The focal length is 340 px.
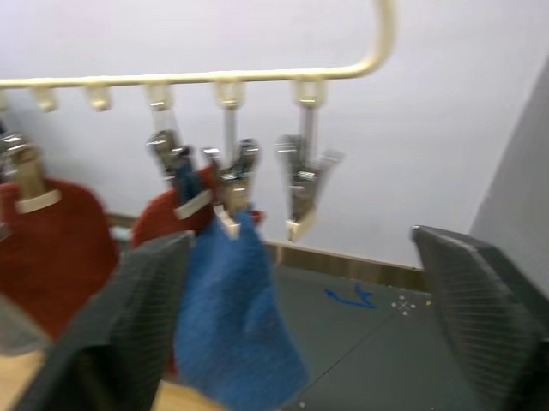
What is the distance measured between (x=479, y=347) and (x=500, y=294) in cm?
1.4

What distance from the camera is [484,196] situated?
862 mm

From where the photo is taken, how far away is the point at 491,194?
2.688 ft

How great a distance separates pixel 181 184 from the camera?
221 mm

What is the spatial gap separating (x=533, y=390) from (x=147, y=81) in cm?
24.7

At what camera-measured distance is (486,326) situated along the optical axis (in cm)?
6.9

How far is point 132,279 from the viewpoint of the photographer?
0.234ft

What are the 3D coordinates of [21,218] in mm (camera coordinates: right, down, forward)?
(-166, 10, 217)

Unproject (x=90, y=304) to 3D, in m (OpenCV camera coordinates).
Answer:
(-0.037, 0.020, 0.067)

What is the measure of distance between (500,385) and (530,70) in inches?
34.06

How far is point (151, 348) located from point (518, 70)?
0.90 meters

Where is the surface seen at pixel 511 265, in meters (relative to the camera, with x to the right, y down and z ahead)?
(0.052, 0.014, 0.073)

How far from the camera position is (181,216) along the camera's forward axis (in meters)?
0.23

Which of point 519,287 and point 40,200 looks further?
point 40,200

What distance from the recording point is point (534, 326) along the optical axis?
61 millimetres

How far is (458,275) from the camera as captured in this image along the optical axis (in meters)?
0.08

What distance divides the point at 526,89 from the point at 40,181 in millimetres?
896

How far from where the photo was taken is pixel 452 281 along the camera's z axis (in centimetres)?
8.2

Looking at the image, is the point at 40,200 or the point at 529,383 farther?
the point at 40,200
